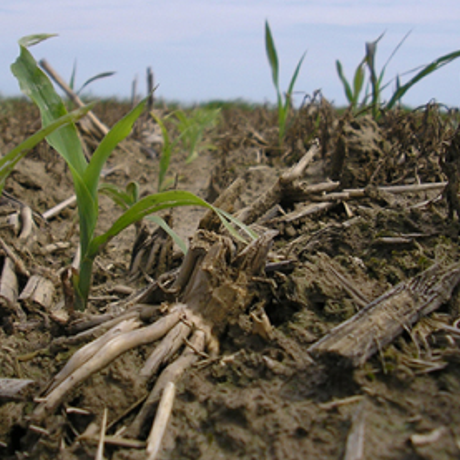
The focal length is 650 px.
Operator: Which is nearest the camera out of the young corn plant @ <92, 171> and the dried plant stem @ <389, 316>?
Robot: dried plant stem
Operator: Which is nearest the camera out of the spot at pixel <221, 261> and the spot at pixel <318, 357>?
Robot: spot at pixel <318, 357>
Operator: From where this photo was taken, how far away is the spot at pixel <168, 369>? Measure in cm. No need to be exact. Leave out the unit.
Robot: 33
